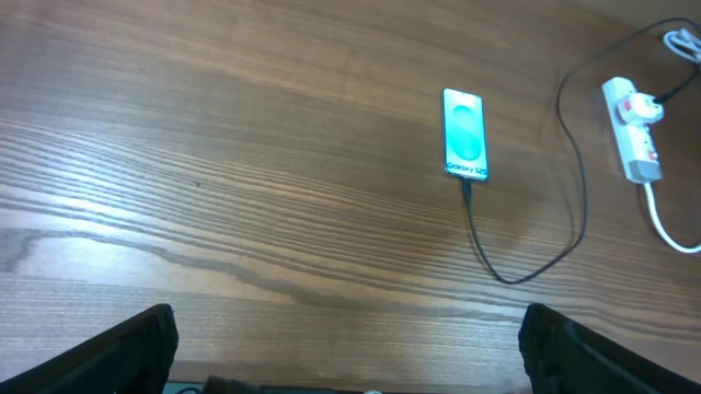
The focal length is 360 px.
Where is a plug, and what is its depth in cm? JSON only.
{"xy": [641, 111], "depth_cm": 59.8}
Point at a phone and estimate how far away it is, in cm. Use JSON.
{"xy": [463, 111], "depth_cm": 54.2}
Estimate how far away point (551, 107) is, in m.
0.61
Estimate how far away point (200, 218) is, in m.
0.39
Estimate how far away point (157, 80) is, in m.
0.42
